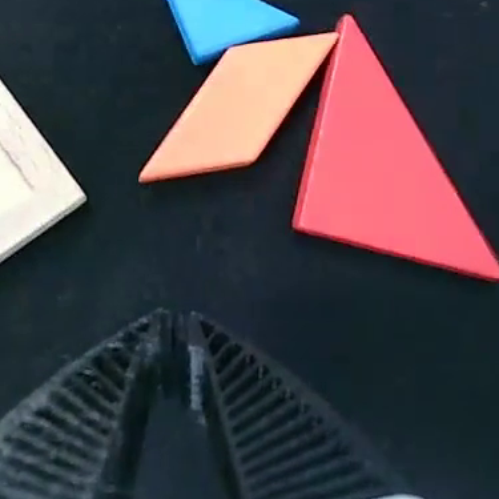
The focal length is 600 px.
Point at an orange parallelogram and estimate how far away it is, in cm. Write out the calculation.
Pixel: (237, 103)
Edge pixels: (204, 83), (274, 133)
Span in pixels = √((274 − 204)² + (133 − 83)²) = 86 px
Actual span ≈ 2.5 cm
Depth = focal length × actual span ÷ span in pixels = 600 × 2.5 ÷ 86 = 17.4 cm
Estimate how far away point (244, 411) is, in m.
0.100
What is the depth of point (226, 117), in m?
0.177
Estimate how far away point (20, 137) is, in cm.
17.2
